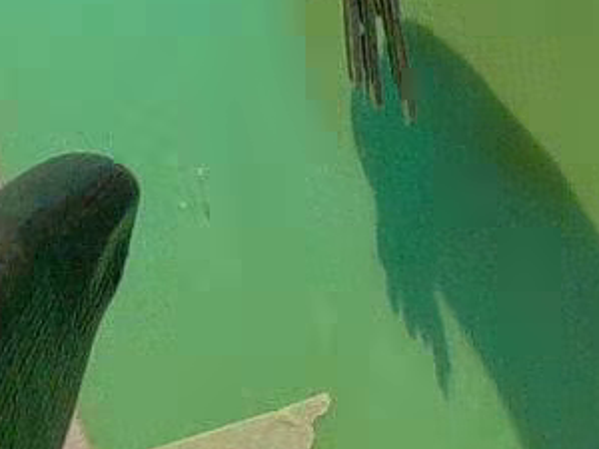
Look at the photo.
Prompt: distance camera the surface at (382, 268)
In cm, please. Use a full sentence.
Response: Seen from the camera, the surface at (382, 268) lies at a depth of 22.6 centimetres.

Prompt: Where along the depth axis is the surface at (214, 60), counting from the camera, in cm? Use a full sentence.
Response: Relative to the camera, the surface at (214, 60) sits at a depth of 19.3 centimetres.

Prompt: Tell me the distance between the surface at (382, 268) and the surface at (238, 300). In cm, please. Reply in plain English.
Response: Straight-line distance, the surface at (382, 268) to the surface at (238, 300): 4.0 centimetres.

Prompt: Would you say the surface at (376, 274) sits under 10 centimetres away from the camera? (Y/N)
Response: N

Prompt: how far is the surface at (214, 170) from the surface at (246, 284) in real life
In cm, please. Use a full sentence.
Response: The 3D distance between the surface at (246, 284) and the surface at (214, 170) comes to 3.5 centimetres.

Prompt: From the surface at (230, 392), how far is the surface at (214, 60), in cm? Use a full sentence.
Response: The surface at (214, 60) lies at a distance from the surface at (230, 392) of about 9.9 centimetres.

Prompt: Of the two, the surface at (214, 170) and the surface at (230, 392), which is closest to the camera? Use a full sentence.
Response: Depth-wise, of the surface at (214, 170) and the surface at (230, 392), the nearer is the surface at (214, 170).

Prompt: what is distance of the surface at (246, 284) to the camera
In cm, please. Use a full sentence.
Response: In this image, the depth of the surface at (246, 284) is roughly 22.4 centimetres.

